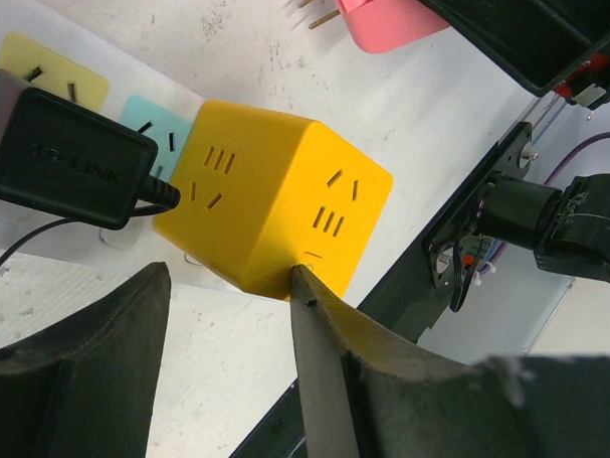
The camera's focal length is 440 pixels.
If the black TP-LINK adapter located at 61,161 and the yellow cube adapter located at 283,190 exchange spots in this image, where does the yellow cube adapter located at 283,190 sit relative to the black TP-LINK adapter located at 61,161, left or right?
A. right
B. left

B

If the black TP-LINK adapter located at 61,161 were knocked directly away from the yellow cube adapter located at 283,190, would it slide toward the left or right edge of the picture?
A. left
B. right

A

